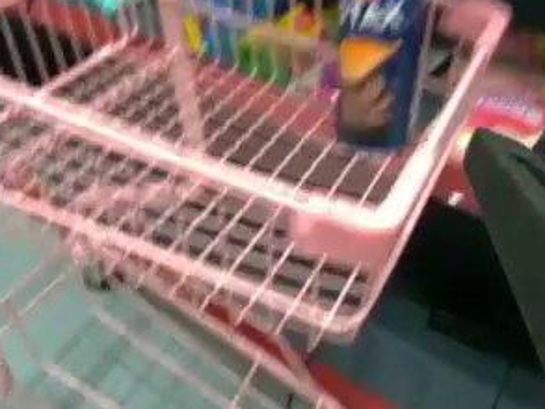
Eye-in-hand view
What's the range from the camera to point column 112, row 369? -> around 971 mm
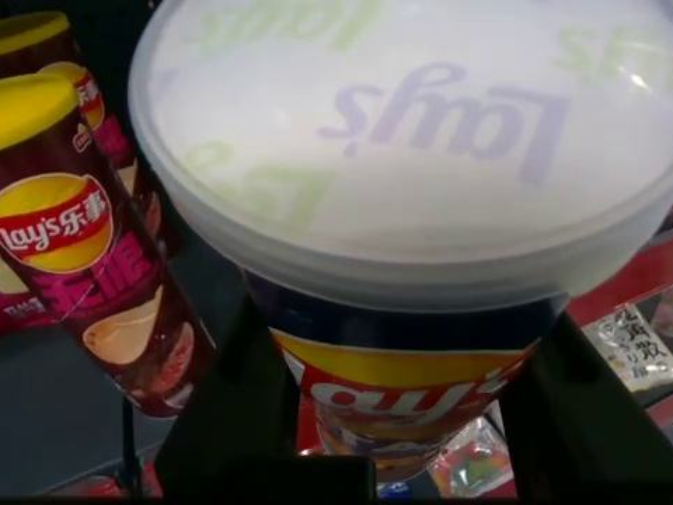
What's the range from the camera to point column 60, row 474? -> around 290 mm
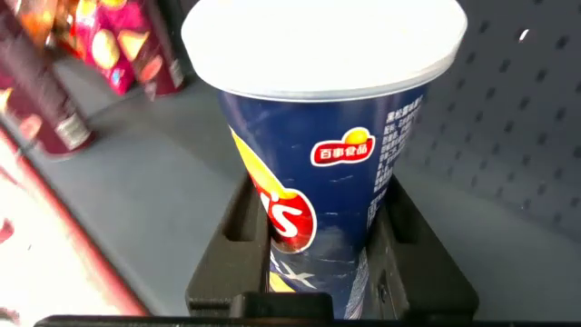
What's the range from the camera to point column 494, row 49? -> around 251 mm
